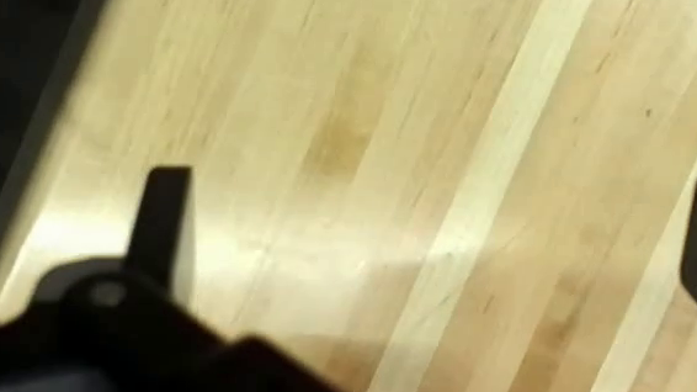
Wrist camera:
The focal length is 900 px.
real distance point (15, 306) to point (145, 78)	97 mm
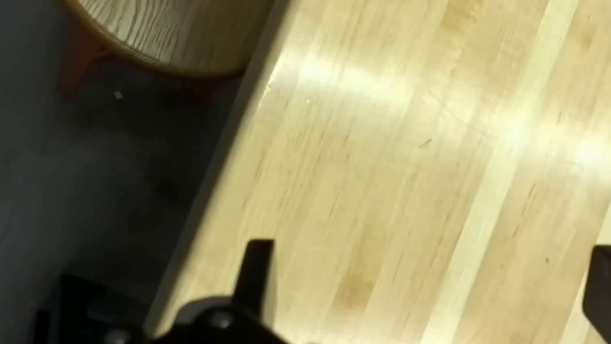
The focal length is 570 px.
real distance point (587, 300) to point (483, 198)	253 mm
